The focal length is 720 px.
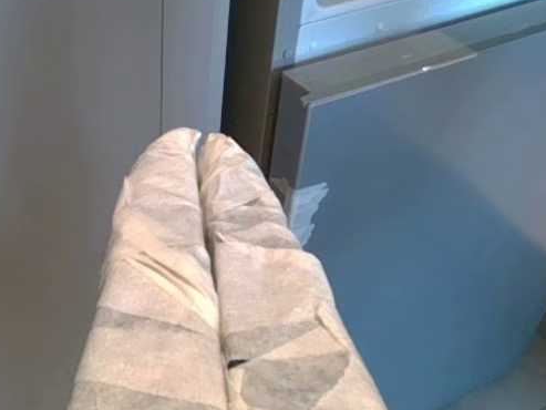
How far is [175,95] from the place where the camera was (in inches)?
26.52

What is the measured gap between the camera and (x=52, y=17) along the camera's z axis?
54.7 centimetres

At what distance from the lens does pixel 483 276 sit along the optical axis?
109.5 centimetres

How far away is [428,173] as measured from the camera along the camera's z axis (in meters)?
0.838

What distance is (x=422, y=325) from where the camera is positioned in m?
1.086

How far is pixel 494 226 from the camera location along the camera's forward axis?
3.329 feet

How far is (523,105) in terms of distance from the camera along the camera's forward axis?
864 mm

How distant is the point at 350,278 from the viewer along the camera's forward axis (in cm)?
88.6

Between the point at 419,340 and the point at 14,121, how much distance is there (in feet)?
2.384

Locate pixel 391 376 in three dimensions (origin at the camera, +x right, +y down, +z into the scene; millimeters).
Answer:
(168, 252, 1140)

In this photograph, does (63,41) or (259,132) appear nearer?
(63,41)

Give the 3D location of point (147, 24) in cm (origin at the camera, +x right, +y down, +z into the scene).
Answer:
(-10.7, -15.3, 60.7)

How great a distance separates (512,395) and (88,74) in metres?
1.093

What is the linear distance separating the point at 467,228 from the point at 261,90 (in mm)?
382

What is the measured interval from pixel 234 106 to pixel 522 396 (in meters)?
0.925

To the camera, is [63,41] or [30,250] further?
[30,250]

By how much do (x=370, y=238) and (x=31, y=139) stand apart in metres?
0.410

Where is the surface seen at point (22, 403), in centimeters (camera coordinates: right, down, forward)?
(-29.5, 23.5, 82.7)

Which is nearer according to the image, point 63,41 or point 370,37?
point 63,41

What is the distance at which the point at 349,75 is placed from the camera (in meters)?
0.705

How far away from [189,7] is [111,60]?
0.082m
